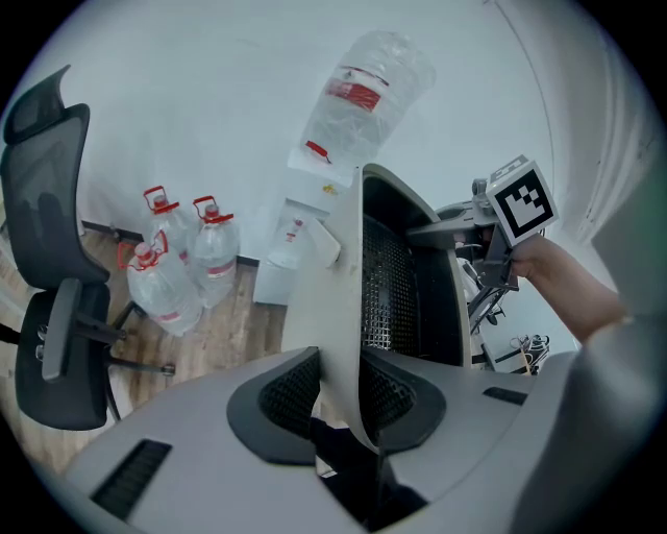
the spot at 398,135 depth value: 54 cm
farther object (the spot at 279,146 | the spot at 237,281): the spot at 237,281
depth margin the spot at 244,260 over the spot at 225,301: 19 cm
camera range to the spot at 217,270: 73 cm
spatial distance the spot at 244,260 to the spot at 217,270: 30 cm
